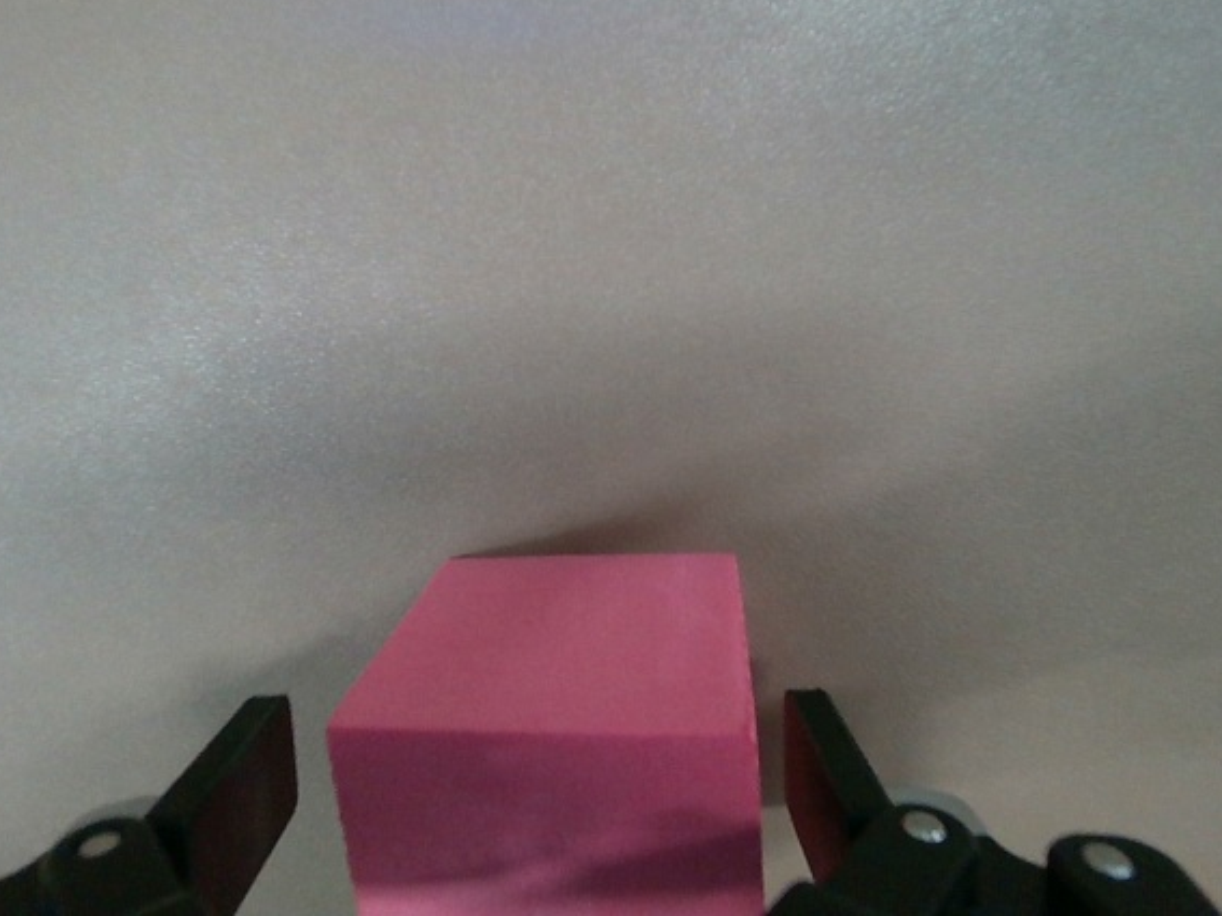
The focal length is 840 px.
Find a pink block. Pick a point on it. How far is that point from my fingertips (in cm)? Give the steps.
Where the fingertips would meet: at (540, 705), depth ≈ 16.4 cm
Pink block: at (544, 744), depth ≈ 10.9 cm
Ahead = object depth − fingertip depth = 10.9 − 16.4 = -5.5 cm
Right of the fingertips ≈ 0.4 cm
Down from the fingertips ≈ -1.5 cm
Total distance = √(ahead² + right² + down²) = √((-5.5)² + 0.4² + (-1.5)²) = 5.7 cm
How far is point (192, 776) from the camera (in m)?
0.119
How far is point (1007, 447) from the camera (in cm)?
15.2
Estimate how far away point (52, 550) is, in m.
0.183
